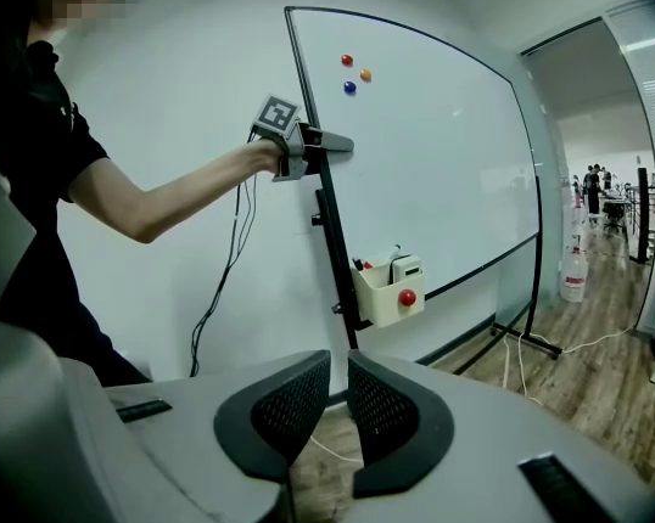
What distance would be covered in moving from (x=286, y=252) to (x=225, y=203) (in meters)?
0.33

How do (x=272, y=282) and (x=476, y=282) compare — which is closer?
(x=272, y=282)

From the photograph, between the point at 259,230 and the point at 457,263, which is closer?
the point at 457,263

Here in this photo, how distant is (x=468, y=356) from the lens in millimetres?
1025

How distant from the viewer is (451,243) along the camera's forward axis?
0.50 m

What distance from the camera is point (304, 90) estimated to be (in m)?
0.34

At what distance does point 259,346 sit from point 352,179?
83.6 centimetres

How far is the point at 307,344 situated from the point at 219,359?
456 mm

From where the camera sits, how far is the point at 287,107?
0.825 ft

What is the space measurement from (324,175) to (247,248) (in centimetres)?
50.8

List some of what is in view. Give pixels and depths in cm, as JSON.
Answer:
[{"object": "whiteboard", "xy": [437, 167], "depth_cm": 44.3}]

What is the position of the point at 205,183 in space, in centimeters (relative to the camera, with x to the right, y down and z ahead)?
(-21.0, -13.2, 27.0)

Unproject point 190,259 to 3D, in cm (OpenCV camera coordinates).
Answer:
(-59.0, -0.5, 70.0)

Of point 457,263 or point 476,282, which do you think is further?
point 476,282

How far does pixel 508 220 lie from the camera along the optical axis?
0.54 metres

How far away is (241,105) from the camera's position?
0.64 m

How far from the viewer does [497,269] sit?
3.476ft

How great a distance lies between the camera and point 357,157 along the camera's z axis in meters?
0.40
